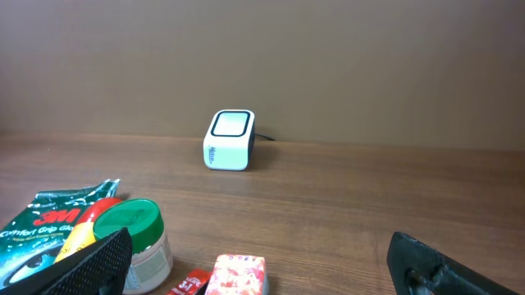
What's the approach-axis offset to the green lid from the fingertips? Roughly is fine.
~152 millimeters
To point my fingers straight at the small red packet near (198, 279), up or down in my image?
Down
Align with the teal pack: left or right?
Left
how far forward must the claw go to be level with the teal pack
Roughly is fine.
~197 millimeters
Find the left/right offset of the small red packet near (198, 279) relative to the tips of the gripper. Roughly is fine.
68 millimeters left
